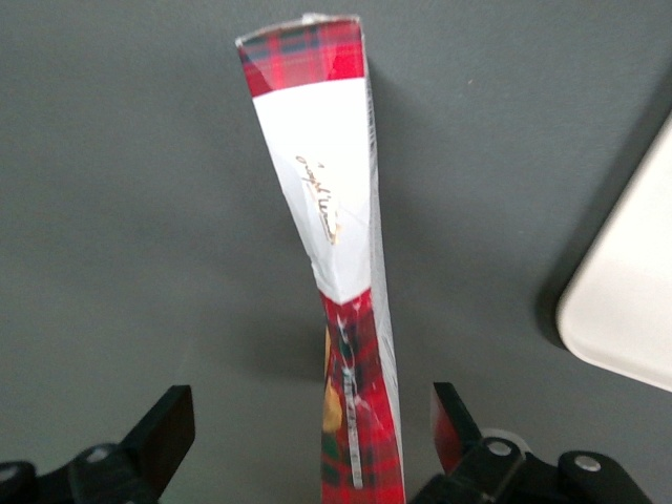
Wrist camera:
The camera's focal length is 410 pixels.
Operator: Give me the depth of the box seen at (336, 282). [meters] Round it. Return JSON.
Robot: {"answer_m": 0.14}
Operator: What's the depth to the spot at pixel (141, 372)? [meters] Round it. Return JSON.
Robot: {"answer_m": 0.31}
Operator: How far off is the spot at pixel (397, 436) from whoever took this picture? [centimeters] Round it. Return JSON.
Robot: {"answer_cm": 18}
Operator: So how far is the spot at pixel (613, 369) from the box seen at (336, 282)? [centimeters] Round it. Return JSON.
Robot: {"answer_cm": 22}
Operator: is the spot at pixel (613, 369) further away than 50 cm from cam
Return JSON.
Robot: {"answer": false}
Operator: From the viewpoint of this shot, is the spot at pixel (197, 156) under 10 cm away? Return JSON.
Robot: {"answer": false}
